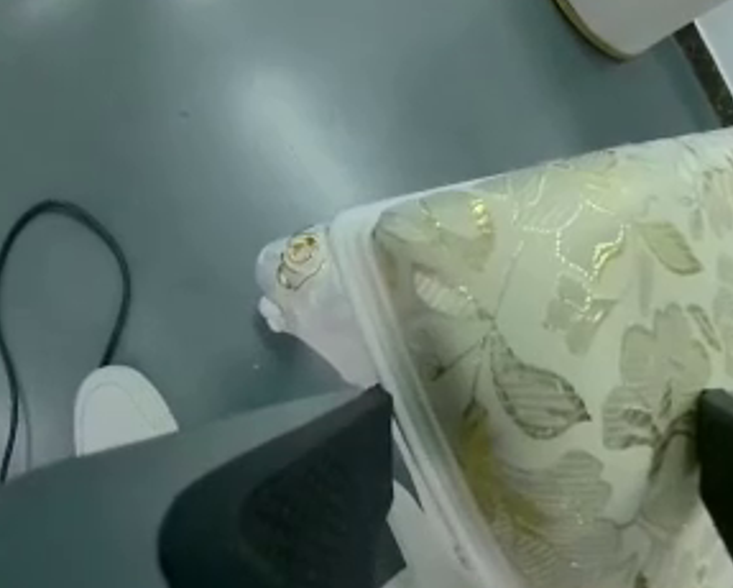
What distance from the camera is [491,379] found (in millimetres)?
74

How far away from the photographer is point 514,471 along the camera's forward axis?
7.5 centimetres

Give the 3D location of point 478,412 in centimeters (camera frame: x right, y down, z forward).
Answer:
(2.1, 2.5, 7.7)

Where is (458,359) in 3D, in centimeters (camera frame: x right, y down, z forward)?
(1.7, 1.3, 7.6)

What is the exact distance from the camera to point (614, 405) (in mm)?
69

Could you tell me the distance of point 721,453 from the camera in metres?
0.058

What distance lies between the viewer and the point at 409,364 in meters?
0.084

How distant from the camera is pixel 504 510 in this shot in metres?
0.079

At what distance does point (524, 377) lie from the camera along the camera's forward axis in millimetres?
71

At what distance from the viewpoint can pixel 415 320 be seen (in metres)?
0.080

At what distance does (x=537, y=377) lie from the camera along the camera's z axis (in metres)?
0.071

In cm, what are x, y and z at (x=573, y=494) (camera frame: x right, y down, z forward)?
(3.9, 4.5, 7.2)
